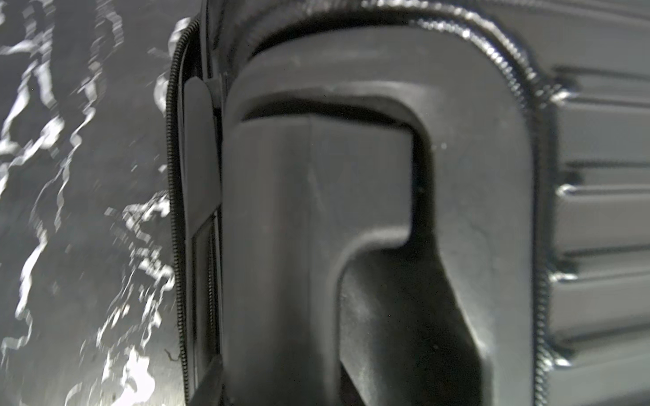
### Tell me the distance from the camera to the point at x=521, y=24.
Estimated at 3 inches.

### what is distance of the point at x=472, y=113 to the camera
I'd estimate 3 inches.

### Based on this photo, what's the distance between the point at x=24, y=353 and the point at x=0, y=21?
I get 9 inches.

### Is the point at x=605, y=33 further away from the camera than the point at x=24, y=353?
No.

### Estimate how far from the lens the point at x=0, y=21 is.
It's roughly 7 inches from the lens.

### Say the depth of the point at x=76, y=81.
Estimated at 8 inches.

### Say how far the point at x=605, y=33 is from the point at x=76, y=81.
About 12 inches, straight-line.

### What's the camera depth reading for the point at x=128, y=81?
9 inches, roughly.

